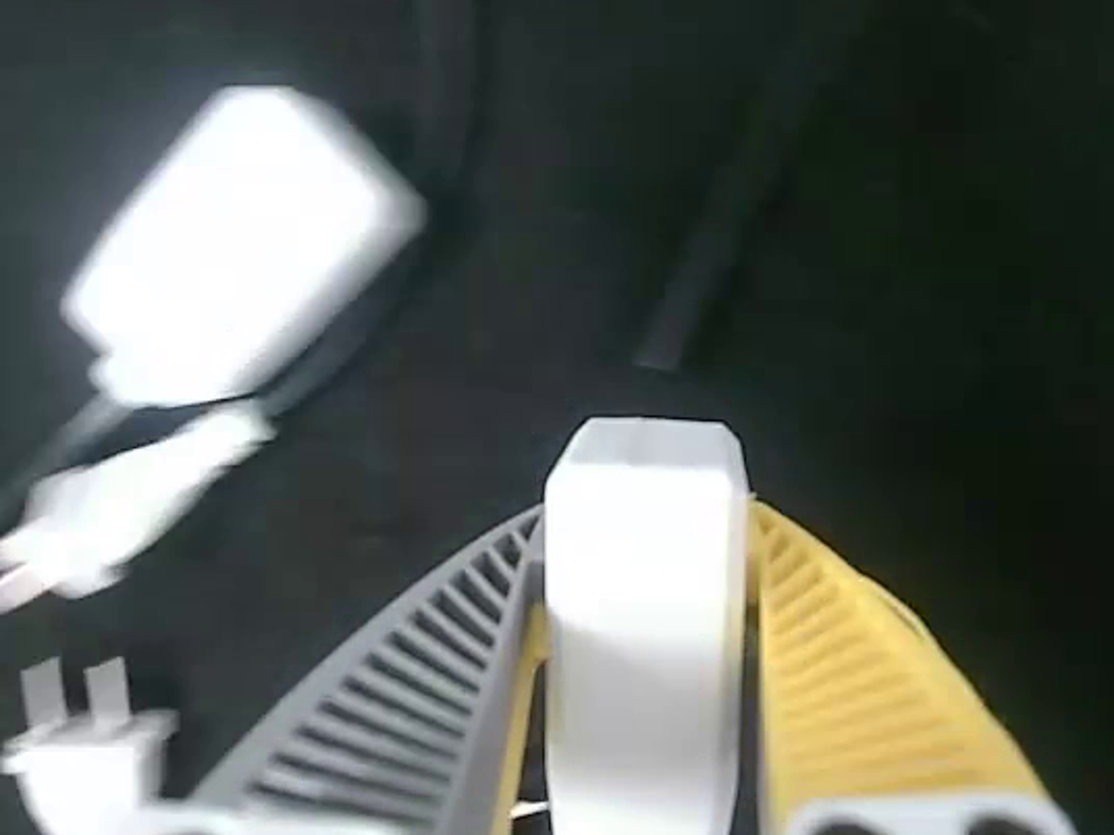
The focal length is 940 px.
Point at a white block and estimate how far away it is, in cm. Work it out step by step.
Position in the image: (641, 698)
Edges: (549, 657), (743, 657)
Size in the image = 743 - 549 = 194 px
Actual size ≈ 2.2 cm
Depth = focal length × actual size / size in the image = 940 × 2.2 / 194 = 10.7 cm
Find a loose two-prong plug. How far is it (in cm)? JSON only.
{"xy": [84, 775], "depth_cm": 17.2}
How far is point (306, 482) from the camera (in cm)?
17.5
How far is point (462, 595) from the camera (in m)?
0.108
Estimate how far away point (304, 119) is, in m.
0.153
